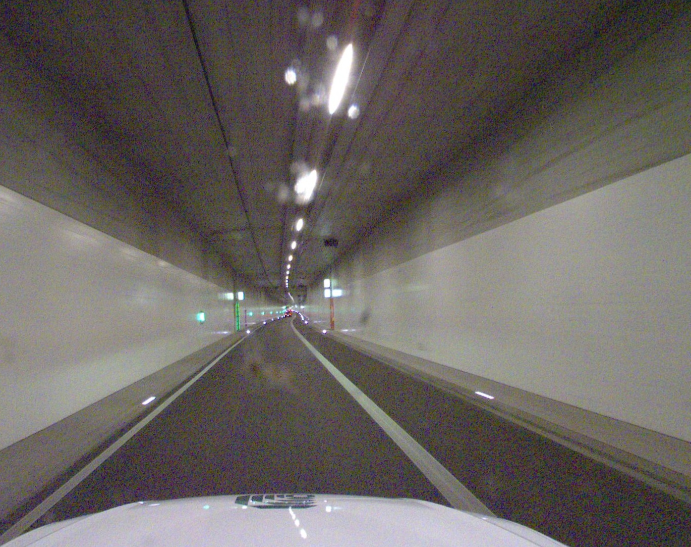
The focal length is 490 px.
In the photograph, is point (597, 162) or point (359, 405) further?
point (359, 405)

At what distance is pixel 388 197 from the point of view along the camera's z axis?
51.7 ft

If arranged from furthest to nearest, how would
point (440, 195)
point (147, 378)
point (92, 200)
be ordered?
1. point (440, 195)
2. point (147, 378)
3. point (92, 200)

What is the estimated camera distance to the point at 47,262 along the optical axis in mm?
6277

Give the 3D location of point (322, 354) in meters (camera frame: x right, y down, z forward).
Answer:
(-0.96, 2.98, 18.12)

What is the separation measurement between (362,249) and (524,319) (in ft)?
50.6

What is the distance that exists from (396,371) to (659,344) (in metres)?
7.34

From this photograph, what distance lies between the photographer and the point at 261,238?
2204cm

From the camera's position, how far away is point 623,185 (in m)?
6.76

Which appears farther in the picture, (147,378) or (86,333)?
(147,378)

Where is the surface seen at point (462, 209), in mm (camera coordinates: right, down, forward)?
(2552, -1406, 11915)

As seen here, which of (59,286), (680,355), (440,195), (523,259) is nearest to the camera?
(680,355)

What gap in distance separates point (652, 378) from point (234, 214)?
13.2 m

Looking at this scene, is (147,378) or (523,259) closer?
(523,259)

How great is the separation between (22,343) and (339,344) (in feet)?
64.8

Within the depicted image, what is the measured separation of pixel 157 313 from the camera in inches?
490

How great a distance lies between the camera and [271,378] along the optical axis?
11.5 metres

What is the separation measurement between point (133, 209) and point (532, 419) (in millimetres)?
8936

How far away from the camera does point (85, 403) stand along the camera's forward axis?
7.33 meters

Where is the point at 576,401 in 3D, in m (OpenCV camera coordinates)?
(3.29, 1.88, 7.69)

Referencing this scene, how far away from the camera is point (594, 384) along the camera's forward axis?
7.29 metres

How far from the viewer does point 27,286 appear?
224 inches

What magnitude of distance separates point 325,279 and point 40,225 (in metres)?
37.2
